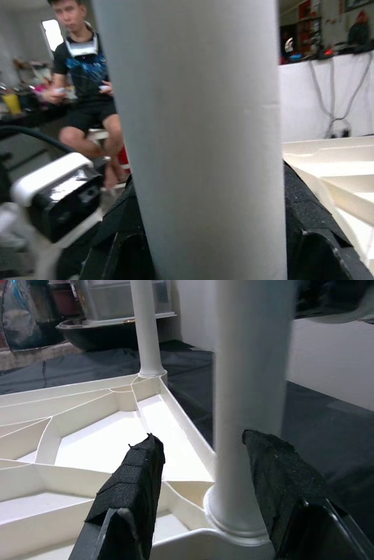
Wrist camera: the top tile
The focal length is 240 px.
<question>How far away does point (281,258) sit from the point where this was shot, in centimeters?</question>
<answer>6.1 cm</answer>
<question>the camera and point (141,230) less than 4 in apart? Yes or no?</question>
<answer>Yes</answer>
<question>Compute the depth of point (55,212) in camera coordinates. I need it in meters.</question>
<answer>0.134 m</answer>
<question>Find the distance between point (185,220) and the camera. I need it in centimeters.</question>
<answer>5.5 cm</answer>
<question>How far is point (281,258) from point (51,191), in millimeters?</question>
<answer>129 mm</answer>
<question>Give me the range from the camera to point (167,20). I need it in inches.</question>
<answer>1.8 in</answer>
